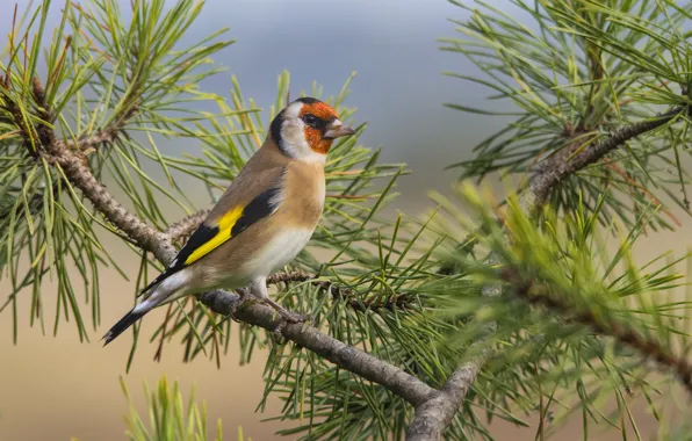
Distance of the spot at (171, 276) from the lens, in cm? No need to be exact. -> About 43 cm.
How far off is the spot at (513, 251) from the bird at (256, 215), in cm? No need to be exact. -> ~21 cm
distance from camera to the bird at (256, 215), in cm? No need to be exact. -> Roughly 48 cm.
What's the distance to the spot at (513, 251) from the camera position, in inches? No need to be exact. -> That's 11 in.
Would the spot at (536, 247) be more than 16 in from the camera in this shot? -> Nope
